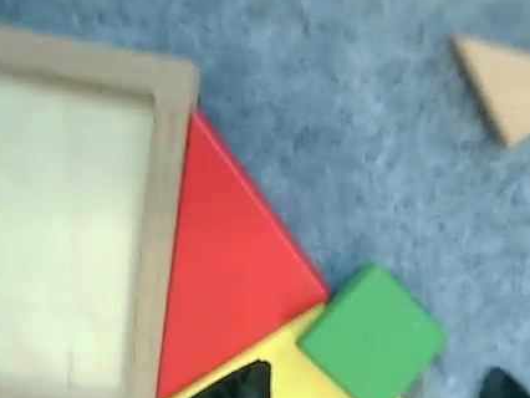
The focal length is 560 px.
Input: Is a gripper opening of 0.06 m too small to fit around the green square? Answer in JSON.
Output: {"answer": false}
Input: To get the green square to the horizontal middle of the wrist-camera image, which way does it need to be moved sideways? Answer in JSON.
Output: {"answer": "left"}
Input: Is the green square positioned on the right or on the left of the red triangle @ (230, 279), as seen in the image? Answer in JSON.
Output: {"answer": "right"}
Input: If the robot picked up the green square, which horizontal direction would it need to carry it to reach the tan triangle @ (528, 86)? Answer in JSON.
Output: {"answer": "right"}
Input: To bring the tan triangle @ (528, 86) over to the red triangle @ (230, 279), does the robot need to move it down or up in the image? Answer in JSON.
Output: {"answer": "down"}
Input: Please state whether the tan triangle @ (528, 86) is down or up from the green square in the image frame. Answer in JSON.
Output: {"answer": "up"}
